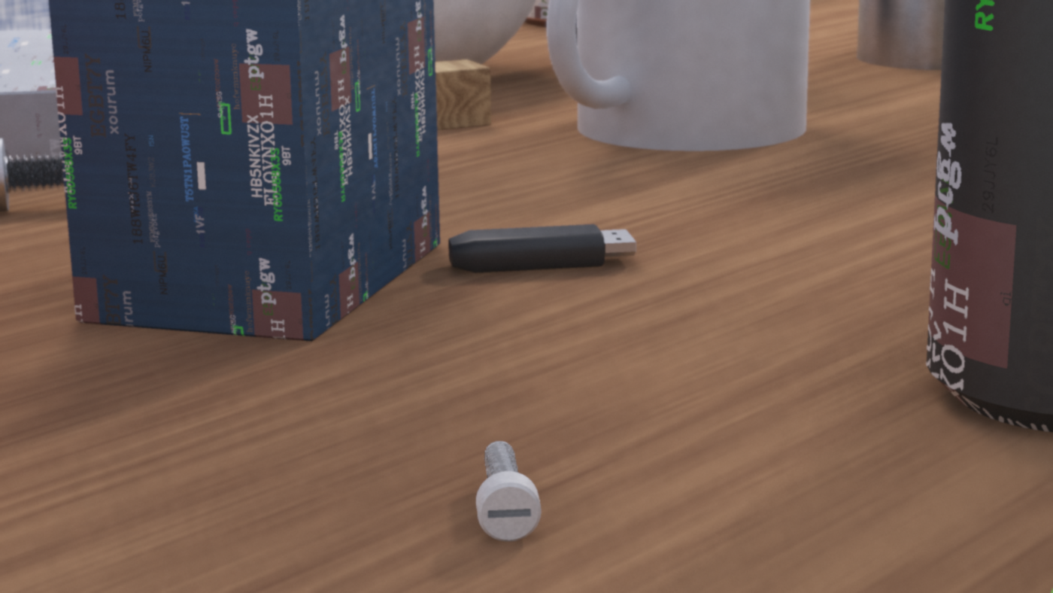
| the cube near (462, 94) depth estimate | 69 cm. |
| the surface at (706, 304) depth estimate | 47 cm. |
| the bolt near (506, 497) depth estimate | 32 cm. |
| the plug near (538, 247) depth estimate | 50 cm. |
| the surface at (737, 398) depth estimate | 40 cm. |
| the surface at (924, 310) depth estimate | 46 cm. |
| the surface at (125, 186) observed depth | 44 cm. |
